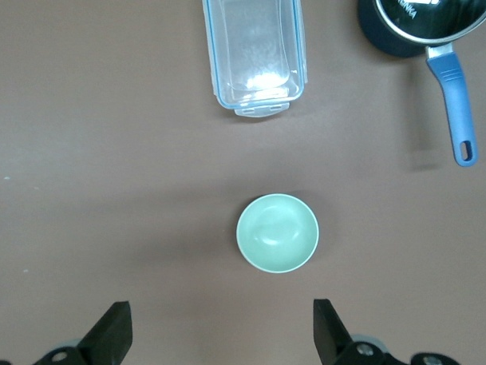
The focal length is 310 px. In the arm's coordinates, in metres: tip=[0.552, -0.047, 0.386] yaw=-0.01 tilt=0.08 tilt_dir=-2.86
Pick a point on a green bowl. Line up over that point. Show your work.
Green bowl: at (277, 235)
Spot straight below the gripper: (251, 196)
Offset right in the picture ~ 0.045 m
Offset up in the picture ~ -0.070 m
Picture right, in the arm's axes = (cos(yaw), sin(yaw)) = (cos(-0.01), sin(-0.01)) = (1.000, -0.010)
Picture up, in the arm's axes = (-sin(yaw), cos(yaw)) = (0.010, 1.000)
Move = offset right * picture right + offset up * picture up = 0.045 * (1.000, -0.010) + (-0.070) * (0.010, 1.000) = (0.044, -0.070) m
Target = tip + move = (0.552, -0.047) + (0.044, -0.070) = (0.596, -0.117) m
Length of the move = sqrt(0.044**2 + (-0.070)**2) = 0.083 m
Lined up before moving (within 0.02 m)? 0.083 >= 0.02, so no
